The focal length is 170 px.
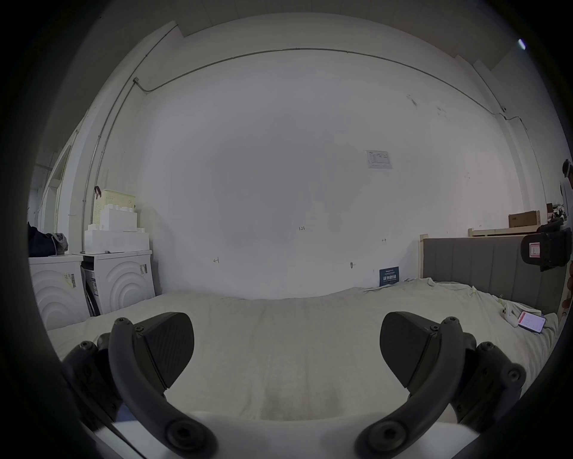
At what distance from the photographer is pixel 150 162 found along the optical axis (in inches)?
50.24

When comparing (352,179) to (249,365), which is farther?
(352,179)

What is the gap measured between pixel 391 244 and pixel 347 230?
376 mm

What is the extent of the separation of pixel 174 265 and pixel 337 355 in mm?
1360

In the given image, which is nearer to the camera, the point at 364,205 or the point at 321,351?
the point at 321,351

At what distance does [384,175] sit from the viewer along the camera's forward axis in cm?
115.3

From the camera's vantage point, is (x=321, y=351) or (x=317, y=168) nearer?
(x=321, y=351)

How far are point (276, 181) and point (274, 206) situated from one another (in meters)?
0.19

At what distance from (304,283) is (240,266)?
1.552 ft

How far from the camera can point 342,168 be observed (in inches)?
46.18

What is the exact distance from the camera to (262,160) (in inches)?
47.46

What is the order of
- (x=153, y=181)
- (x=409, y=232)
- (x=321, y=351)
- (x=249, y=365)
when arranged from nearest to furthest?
(x=249, y=365) < (x=321, y=351) < (x=409, y=232) < (x=153, y=181)

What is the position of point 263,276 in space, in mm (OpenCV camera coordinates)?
(-167, 329, 1156)

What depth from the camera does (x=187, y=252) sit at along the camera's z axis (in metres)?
1.20

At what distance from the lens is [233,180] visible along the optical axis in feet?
3.97

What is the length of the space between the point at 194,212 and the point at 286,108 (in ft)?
3.83

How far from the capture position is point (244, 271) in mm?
1166

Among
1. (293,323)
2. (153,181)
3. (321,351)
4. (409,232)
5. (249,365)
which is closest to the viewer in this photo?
(249,365)

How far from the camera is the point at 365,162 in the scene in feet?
3.83

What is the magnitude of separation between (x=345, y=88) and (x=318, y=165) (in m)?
0.96

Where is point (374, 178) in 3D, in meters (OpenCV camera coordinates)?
(0.675, -0.400, 1.157)

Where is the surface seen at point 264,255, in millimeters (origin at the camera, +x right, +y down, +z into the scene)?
(-158, 180, 1166)

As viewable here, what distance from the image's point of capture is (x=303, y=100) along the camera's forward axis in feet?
3.98
